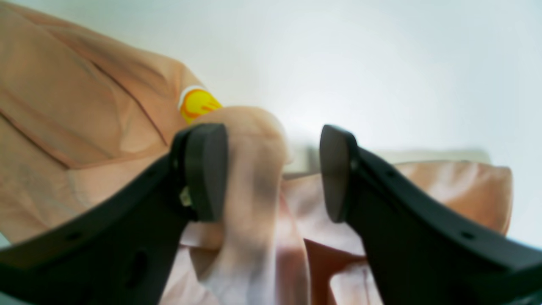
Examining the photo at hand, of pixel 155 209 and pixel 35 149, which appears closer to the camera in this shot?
pixel 155 209

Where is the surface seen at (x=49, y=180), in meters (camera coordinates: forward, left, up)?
(0.165, 0.160, -0.020)

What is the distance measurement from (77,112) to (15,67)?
0.062 meters

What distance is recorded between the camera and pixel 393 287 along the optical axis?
69 millimetres

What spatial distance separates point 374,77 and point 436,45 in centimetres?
4.8

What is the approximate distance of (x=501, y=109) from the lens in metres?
0.155

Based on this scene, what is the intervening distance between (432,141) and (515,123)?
0.057 meters

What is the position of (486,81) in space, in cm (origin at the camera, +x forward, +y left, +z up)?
(15.5, -14.6, 4.8)

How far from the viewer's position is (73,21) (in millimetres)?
169

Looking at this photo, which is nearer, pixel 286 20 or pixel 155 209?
pixel 155 209

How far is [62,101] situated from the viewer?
166 millimetres

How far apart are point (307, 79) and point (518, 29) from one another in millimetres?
149

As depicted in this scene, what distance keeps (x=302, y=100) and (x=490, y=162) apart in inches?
5.25

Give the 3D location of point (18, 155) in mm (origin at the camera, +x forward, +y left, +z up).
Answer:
(170, 189, -2)

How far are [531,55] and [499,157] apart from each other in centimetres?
7.4

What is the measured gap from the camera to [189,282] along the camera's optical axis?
160 millimetres

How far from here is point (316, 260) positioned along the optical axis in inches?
6.28

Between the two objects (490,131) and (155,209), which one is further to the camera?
(490,131)

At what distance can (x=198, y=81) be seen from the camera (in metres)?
0.158

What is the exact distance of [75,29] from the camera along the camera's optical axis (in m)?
0.166

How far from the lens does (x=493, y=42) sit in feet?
0.511
